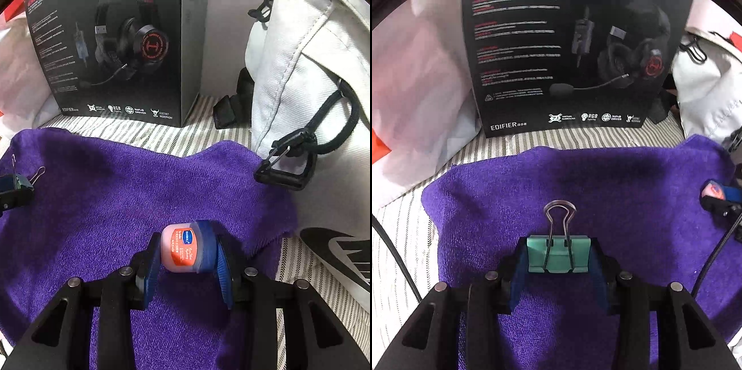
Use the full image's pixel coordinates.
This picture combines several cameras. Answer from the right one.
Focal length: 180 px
What's the depth of the spot at pixel 522,176 in this frame?
127 mm

Which is nearer in depth, the clip at 559,254 or the towel at 618,182?
the clip

What's the length of the vector from the spot at pixel 487,264 to the clip at 559,254?
51 mm

What's the extra depth of the spot at pixel 597,152 beyond the spot at pixel 577,339?
49 mm

